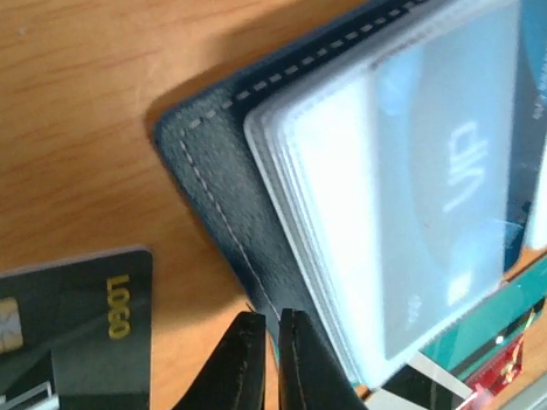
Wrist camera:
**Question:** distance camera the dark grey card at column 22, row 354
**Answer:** 81mm

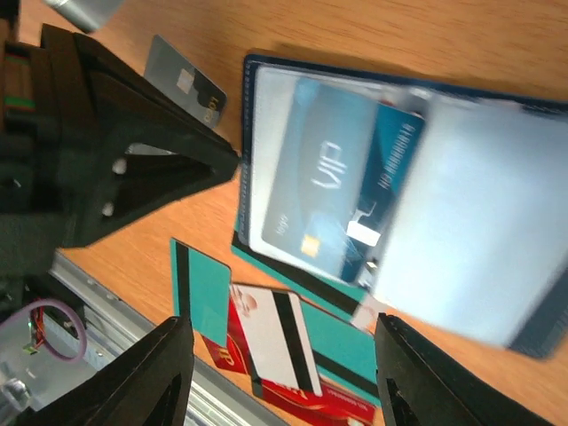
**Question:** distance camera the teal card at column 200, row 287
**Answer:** 258mm

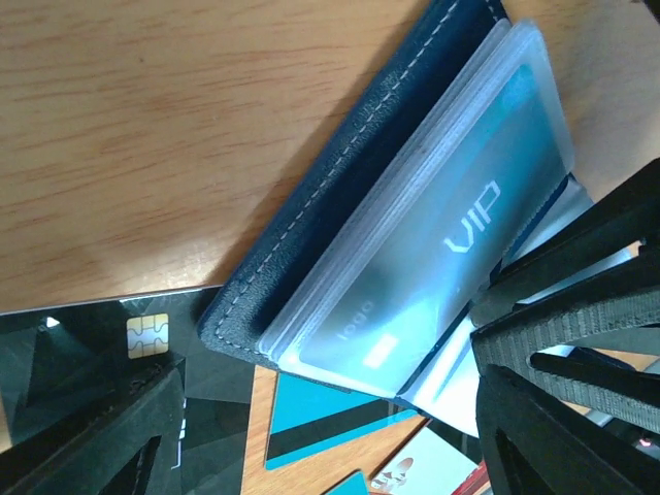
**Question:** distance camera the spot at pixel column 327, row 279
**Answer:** 91mm

